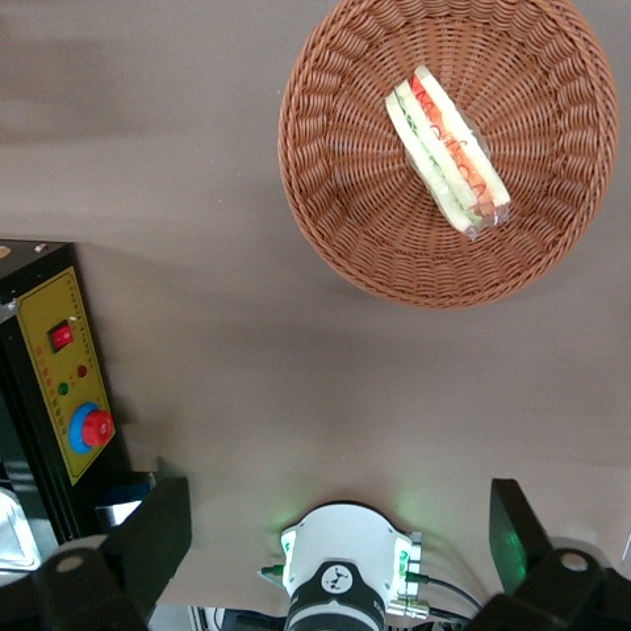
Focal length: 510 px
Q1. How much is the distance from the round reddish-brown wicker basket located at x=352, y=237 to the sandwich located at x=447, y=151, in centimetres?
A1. Approximately 14.2 centimetres

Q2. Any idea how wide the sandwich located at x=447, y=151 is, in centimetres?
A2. Approximately 5.2 centimetres

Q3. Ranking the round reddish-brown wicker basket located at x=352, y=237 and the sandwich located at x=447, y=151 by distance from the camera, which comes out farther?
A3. The round reddish-brown wicker basket

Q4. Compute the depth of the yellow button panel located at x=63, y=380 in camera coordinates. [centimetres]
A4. Approximately 54.6 centimetres

